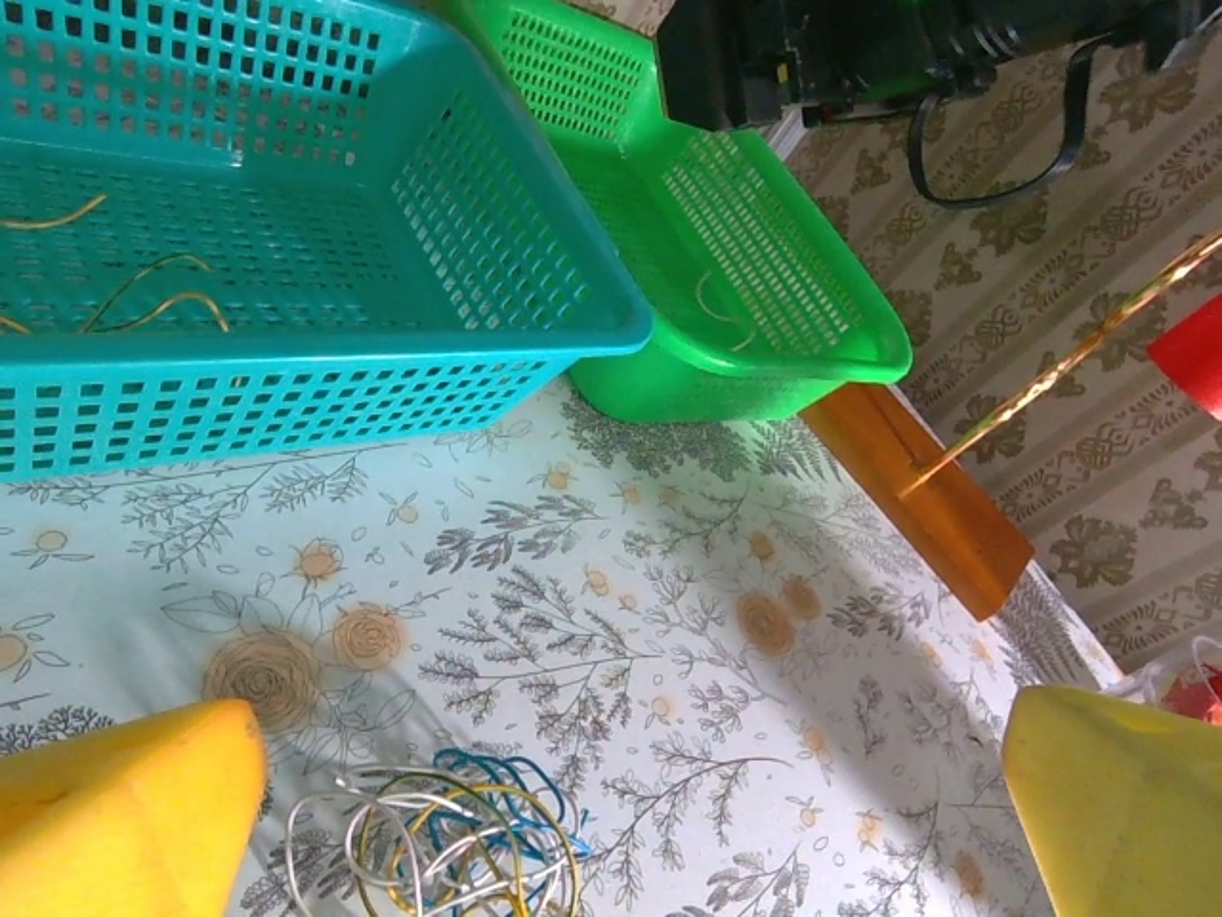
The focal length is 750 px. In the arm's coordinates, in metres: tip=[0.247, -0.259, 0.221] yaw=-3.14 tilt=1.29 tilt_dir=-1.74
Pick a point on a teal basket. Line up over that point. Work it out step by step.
Teal basket: pixel (409, 258)
Spot straight below the gripper: below the image
Offset right in the image ≈ -0.041 m
Offset up in the image ≈ 0.355 m
Image right, in the arm's axes = (cos(yaw), sin(yaw)) = (cos(-3.14), sin(-3.14)) = (-1.000, -0.002)
Image up, in the arm's axes = (-sin(yaw), cos(yaw)) = (0.002, -1.000)
Move = offset right · image right + offset up · image up = -0.041 · (-1.000, -0.002) + 0.355 · (0.002, -1.000) = (0.042, -0.355) m
New position = tip + move = (0.247, -0.259) + (0.042, -0.355) = (0.289, -0.614) m
Distance to move = √(0.042² + (-0.355)²) = 0.357 m
Lined up before the move (within 0.02 m)? 0.357 ≥ 0.02, so no
